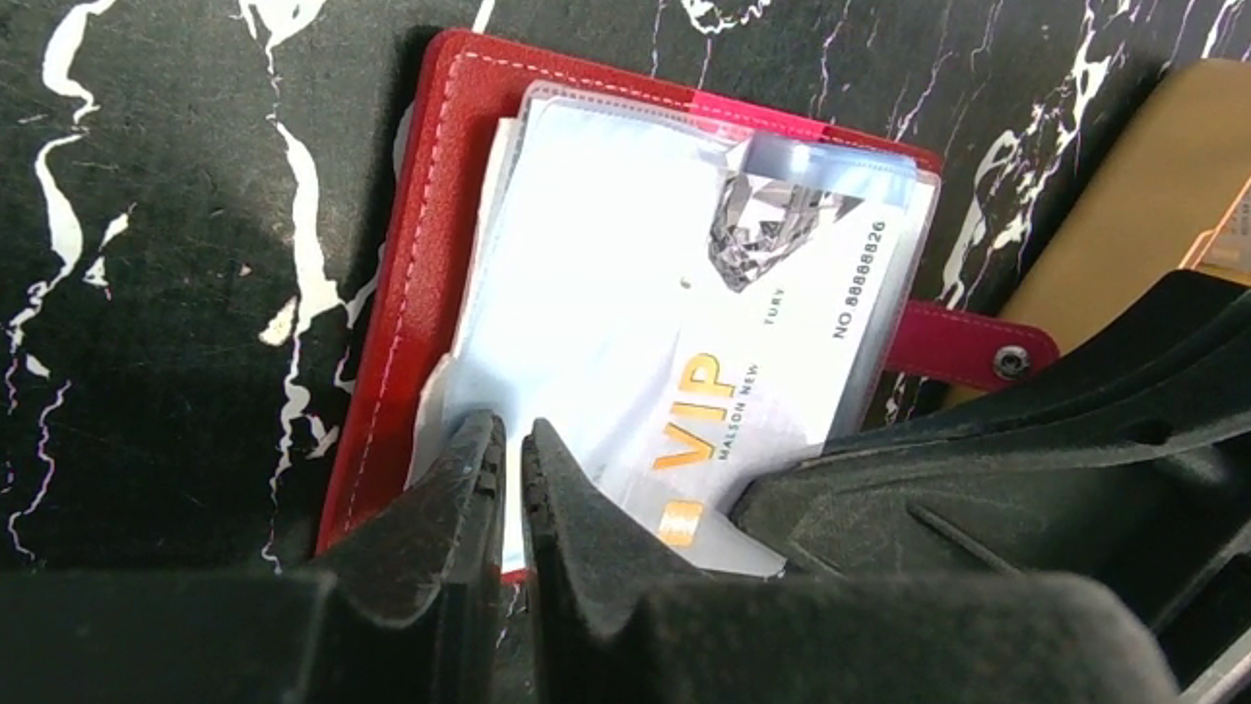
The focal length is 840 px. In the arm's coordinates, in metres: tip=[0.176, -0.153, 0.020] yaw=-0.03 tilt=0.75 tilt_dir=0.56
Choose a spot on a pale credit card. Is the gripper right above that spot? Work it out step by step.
Pale credit card: at (743, 357)
Where the gripper would land: (485, 407)
Offset right in the image ≈ 0.050 m
Offset up in the image ≈ 0.001 m
Image right, in the arm's axes = (cos(yaw), sin(yaw)) = (cos(-0.03), sin(-0.03)) = (1.000, -0.030)
Image up, in the arm's axes = (-sin(yaw), cos(yaw)) = (0.030, 1.000)
Move = offset right × image right + offset up × image up = 0.050 × (1.000, -0.030) + 0.001 × (0.030, 1.000) = (0.050, -0.001) m
New position = tip + move = (0.176, -0.153) + (0.050, -0.001) = (0.226, -0.154) m
Length of the move = √(0.050² + (-0.001)²) = 0.050 m
Lined up (within 0.02 m)? 0.050 ≥ 0.02, so no
